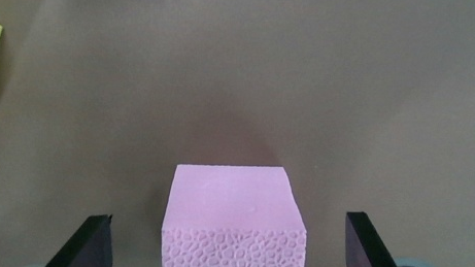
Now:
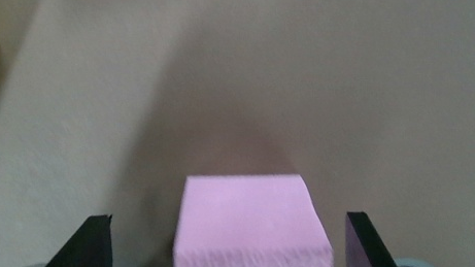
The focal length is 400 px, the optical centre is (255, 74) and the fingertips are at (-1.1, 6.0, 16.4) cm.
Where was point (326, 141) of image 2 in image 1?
[309, 137]
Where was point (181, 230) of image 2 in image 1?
[170, 211]
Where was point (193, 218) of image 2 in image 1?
[181, 200]
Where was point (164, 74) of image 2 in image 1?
[159, 67]
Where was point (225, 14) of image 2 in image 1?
[218, 14]
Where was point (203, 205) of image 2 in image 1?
[191, 190]
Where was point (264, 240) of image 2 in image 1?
[245, 222]
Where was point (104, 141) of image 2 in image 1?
[100, 130]
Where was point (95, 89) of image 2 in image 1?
[93, 79]
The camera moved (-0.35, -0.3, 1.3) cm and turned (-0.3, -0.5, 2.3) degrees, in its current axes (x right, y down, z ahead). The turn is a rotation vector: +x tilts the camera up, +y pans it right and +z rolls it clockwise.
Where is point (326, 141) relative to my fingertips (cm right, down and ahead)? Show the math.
In image 1: (309, 137)
Lens distortion: small
With the camera's turn undone = (309, 137) rotated by (0.3, 0.5, -2.3) degrees = (315, 133)
Disparity in x = 315 - 326 = -11 px
Pixels from centre = 315 - 255 = 60 px
Depth = (focal length · move right - pixels from centre · move ahead) / disparity = (400 · (-0.35) - 60 · 1.3) / (-11) = (-140 - 78) / (-11) = -218 / (-11) = 19.8 cm
Right of the camera = (x - centre x) · depth / focal length = (326 - 255) · 19.8 / 400 = 3.5 cm
Down from the camera = (y - centre y) · depth / focal length = (141 - 74) · 19.8 / 400 = 3.3 cm
Offset = (right, down, depth) - fingertips = (3.5, 3.3, 19.8) - (-1.1, 6.0, 16.4) = (4.6, -2.7, 3.4) cm
Would the fingertips close on that exact spot? no
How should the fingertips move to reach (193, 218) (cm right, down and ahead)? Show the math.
In image 1: (181, 200)
Lens distortion: small
With the camera's turn undone = (181, 200) rotated by (0.3, 0.5, -2.3) degrees = (190, 200)
Disparity in y = 200 - 218 = -18 px
Pixels from centre = 200 - 74 = 126 px
Depth = (focal length · move down - pixels from centre · move ahead) / disparity = (400 · (-0.3) - 126 · 1.3) / (-18) = (-120 - 163.8) / (-18) = -283.8 / (-18) = 15.8 cm
Right of the camera = (x - centre x) · depth / focal length = (193 - 255) · 15.8 / 400 = -2.4 cm
Down from the camera = (y - centre y) · depth / focal length = (218 - 74) · 15.8 / 400 = 5.7 cm
Offset = (right, down, depth) - fingertips = (-2.4, 5.7, 15.8) - (-1.1, 6.0, 16.4) = (-1.3, -0.3, -0.6) cm
Would the fingertips close on that exact spot? yes
